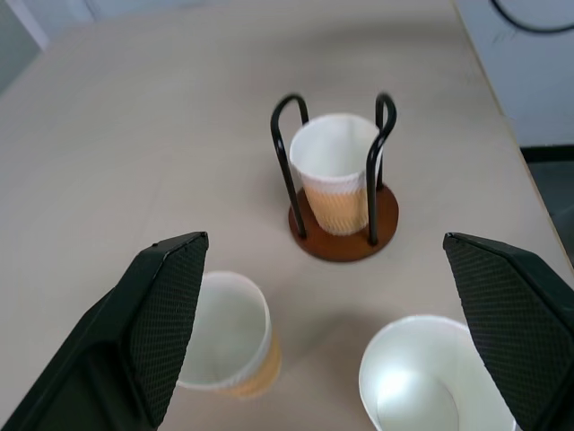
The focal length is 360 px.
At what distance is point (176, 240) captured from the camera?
0.296ft

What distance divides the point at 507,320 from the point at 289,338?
0.734ft

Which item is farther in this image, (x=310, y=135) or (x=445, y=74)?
(x=445, y=74)

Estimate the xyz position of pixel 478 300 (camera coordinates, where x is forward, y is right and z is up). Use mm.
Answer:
(86, 47, -21)

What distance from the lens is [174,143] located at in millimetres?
449

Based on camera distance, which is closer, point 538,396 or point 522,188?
point 538,396

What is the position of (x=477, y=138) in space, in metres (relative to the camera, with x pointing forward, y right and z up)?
(0.367, 0.200, 0.082)

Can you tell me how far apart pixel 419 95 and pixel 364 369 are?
344mm

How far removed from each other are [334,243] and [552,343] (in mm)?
259

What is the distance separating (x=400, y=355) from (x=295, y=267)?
4.80 inches

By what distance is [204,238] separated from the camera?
0.328ft

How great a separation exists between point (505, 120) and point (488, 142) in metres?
0.039

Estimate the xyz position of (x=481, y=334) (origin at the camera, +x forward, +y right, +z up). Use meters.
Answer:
(0.085, 0.047, -0.029)

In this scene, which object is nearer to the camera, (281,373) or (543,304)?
(543,304)

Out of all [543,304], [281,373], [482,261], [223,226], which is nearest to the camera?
[543,304]

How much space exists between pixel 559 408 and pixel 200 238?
0.085 metres

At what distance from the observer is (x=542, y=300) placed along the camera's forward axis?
0.065 m

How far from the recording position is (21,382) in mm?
293

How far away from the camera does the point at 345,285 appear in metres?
0.299

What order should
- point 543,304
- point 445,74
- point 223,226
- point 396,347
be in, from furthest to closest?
1. point 445,74
2. point 223,226
3. point 396,347
4. point 543,304

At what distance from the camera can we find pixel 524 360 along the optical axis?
7.0cm

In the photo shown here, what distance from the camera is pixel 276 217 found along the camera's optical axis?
35.2cm

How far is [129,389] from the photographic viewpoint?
2.46 inches
